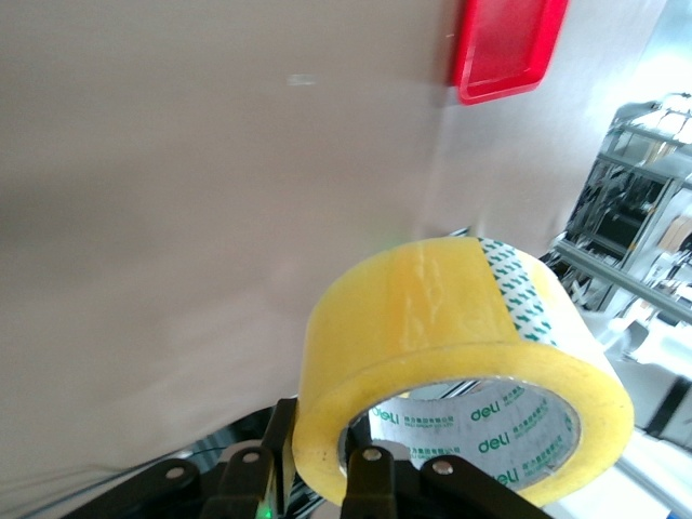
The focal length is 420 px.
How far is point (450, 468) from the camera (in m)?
0.108
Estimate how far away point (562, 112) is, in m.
0.995
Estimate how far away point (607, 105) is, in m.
1.129
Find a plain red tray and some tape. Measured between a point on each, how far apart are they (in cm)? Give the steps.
Plain red tray: pixel (508, 38), depth: about 72.4 cm
Tape: pixel (430, 313), depth: about 11.4 cm
Offset across the image: about 48.0 cm
Depth offset = 72.4 - 11.4 = 61.0 cm
Straight-line distance = sqrt(offset across the image^2 + depth offset^2) = sqrt(48.0^2 + 61.0^2) = 77.6 cm
